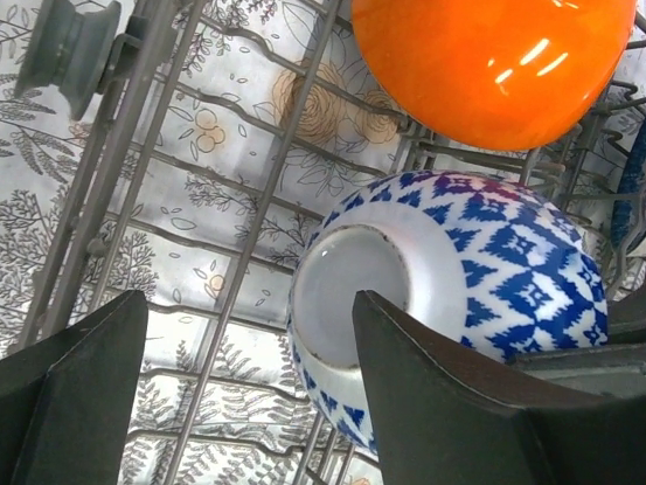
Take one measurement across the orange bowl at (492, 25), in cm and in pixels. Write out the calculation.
True size ~ 10.2 cm
Edge pixels: (360, 47), (624, 47)
Apparent size = 624 - 360 = 264 px
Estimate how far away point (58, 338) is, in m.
0.102
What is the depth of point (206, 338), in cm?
23.0
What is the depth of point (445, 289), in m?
0.149
